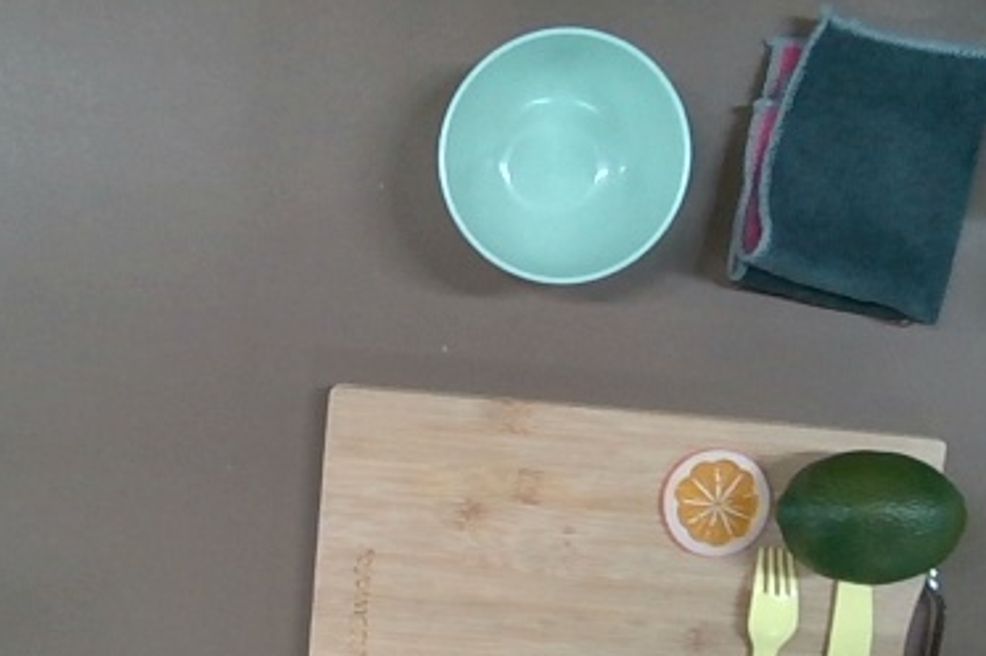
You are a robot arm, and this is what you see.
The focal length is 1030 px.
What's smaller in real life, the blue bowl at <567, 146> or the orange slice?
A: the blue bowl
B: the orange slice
B

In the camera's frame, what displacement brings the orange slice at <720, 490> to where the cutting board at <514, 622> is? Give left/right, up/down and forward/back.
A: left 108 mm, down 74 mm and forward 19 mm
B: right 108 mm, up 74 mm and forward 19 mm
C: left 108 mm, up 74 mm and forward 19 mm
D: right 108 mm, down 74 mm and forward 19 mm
A

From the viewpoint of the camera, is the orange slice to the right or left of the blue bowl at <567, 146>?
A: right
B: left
A

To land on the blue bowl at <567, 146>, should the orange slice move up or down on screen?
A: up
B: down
A

